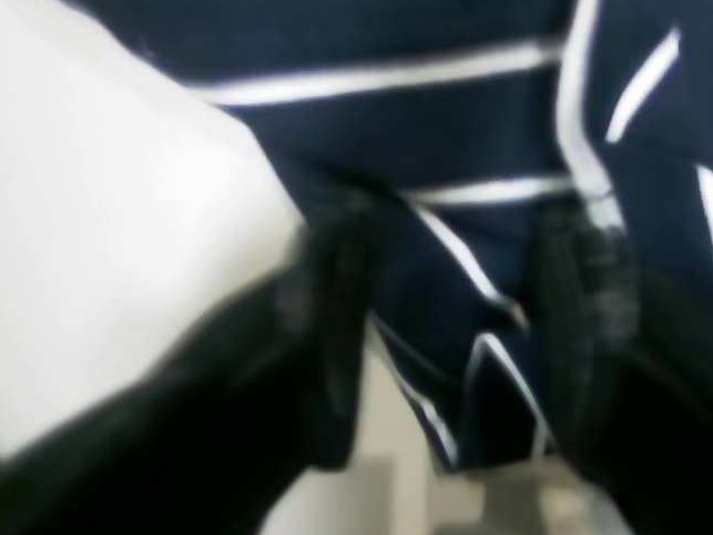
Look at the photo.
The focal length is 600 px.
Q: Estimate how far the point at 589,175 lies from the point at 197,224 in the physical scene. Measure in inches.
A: approx. 4.5 in
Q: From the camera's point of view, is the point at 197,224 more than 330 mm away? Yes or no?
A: no
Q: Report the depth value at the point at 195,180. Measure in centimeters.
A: approx. 18.2 cm
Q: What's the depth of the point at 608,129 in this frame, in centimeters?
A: approx. 11.8 cm
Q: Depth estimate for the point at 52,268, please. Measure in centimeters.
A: approx. 21.2 cm
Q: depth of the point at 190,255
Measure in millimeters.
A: approx. 191 mm
